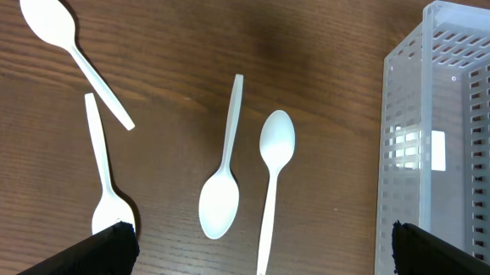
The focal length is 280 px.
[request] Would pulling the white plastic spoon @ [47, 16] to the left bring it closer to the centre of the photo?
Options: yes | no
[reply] no
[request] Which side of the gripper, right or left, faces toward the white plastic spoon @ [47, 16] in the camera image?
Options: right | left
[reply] left
